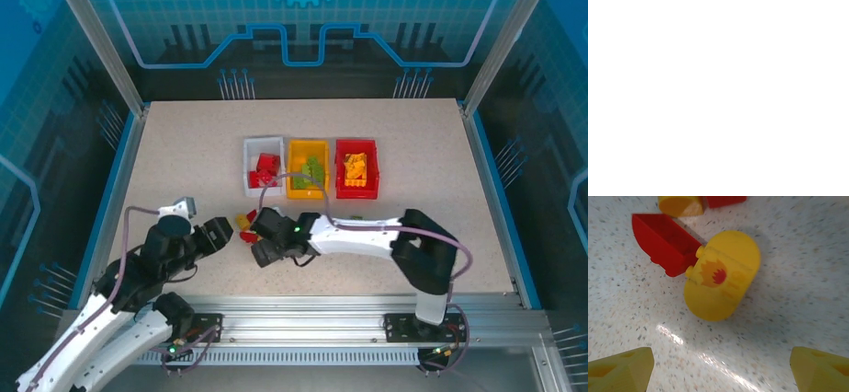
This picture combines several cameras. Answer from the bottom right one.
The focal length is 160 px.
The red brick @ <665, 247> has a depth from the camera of 11 centimetres.
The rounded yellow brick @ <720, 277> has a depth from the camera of 11 centimetres.
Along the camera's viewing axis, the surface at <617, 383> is 6 centimetres out.
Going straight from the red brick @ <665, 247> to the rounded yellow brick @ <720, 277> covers 4 centimetres.
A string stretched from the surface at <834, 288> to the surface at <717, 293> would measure 10 centimetres.
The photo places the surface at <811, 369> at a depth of 7 centimetres.
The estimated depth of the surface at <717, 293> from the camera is 11 centimetres.
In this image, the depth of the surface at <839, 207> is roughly 12 centimetres.
